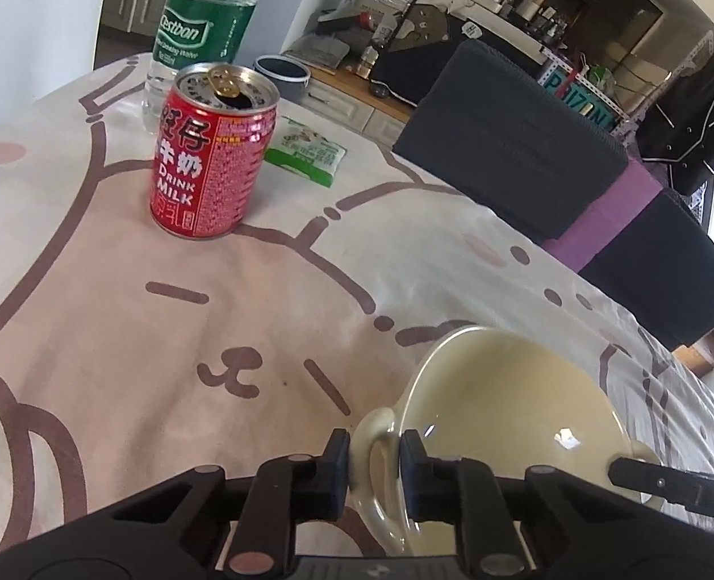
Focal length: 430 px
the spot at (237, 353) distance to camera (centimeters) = 21.5
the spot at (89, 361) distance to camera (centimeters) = 17.7
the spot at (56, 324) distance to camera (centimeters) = 17.9
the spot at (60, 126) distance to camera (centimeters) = 26.1
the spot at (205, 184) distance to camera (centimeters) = 22.0
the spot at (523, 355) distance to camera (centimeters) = 20.1
